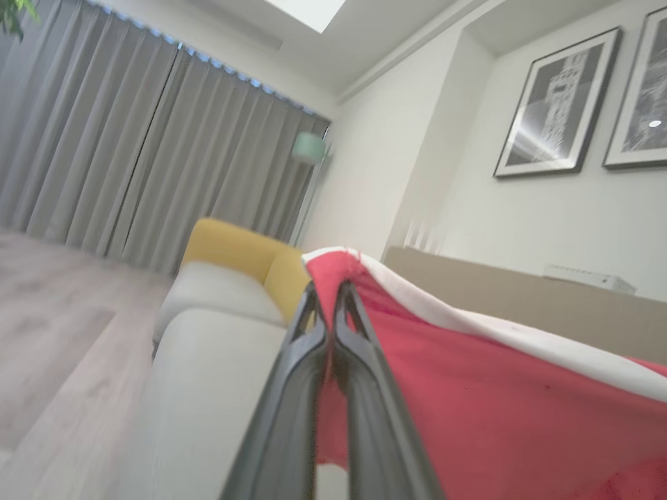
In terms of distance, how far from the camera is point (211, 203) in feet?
10.80

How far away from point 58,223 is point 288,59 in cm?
256.3

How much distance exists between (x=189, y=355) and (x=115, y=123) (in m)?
2.87

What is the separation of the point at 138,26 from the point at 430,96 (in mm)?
2622

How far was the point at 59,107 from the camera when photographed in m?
2.75

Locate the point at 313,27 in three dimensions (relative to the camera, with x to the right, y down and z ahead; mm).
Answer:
(-156, -1774, 2739)

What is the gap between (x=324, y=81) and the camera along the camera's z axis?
11.418 ft

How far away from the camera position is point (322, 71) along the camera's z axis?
332.4cm

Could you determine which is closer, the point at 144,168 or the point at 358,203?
the point at 358,203

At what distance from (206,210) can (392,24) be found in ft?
7.28

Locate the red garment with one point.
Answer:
(511,416)

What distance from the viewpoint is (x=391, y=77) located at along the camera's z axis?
8.548ft

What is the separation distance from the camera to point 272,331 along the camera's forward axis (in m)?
1.35

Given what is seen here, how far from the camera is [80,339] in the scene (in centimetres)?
144.3

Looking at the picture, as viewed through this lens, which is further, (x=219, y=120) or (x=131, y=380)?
(x=219, y=120)

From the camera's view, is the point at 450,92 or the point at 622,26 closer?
the point at 622,26

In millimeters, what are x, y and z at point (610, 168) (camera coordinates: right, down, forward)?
(980, -290, 1189)

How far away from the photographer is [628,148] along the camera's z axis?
1.14 meters
